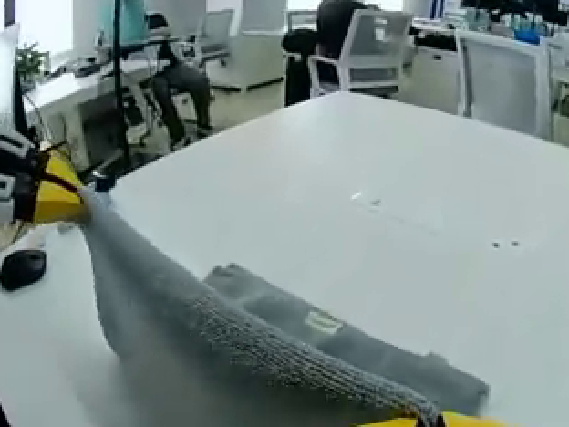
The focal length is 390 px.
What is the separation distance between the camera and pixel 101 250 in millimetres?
263

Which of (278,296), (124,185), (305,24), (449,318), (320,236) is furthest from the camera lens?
(305,24)

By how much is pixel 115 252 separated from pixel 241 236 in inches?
12.07

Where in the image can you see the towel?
(234, 338)

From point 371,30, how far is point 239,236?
6.712 ft

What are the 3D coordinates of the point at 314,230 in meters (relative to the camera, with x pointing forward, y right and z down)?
(0.541, 0.042, 0.024)

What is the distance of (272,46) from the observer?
4142 mm

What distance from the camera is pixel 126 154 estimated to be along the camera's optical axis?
2193 mm

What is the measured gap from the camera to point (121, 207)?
0.655 m

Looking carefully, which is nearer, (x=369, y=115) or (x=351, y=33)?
(x=369, y=115)

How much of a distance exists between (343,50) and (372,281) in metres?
2.050

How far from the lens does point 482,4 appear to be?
4.802 metres

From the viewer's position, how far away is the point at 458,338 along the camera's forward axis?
0.348 m

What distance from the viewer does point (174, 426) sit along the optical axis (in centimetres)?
29.6

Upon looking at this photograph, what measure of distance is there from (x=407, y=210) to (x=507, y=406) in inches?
13.79

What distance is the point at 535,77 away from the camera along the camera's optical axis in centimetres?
90.6

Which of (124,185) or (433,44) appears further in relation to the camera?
(433,44)

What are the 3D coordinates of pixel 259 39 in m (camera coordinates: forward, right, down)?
(4.040, -0.393, -1.918)
